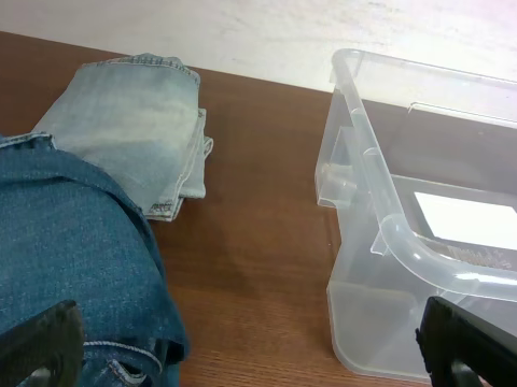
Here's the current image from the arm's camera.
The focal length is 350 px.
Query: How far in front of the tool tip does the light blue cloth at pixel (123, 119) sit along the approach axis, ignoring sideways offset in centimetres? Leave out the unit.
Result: 26.1
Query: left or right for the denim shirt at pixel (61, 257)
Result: left
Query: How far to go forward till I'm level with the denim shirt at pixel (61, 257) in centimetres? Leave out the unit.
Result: 7.9
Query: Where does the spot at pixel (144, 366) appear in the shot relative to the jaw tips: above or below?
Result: below
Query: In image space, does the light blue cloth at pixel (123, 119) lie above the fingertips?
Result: yes
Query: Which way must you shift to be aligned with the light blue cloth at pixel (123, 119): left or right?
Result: left
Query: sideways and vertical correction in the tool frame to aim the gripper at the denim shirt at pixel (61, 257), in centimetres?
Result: left 10.2 and down 3.8
